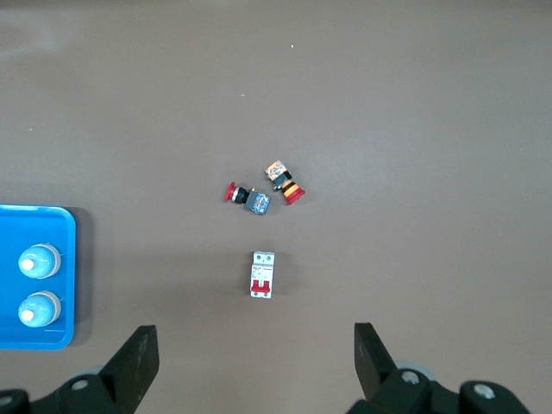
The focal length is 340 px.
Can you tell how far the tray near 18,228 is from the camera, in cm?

Around 62.4 cm.

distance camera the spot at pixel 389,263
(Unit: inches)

Around 24.4 in.

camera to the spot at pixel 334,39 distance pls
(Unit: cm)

Around 61.1 cm.

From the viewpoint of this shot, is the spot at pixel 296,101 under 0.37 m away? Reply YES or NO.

NO.

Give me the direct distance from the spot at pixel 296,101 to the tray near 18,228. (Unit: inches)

Around 22.6 in.

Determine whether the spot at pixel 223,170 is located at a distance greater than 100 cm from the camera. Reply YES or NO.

NO.

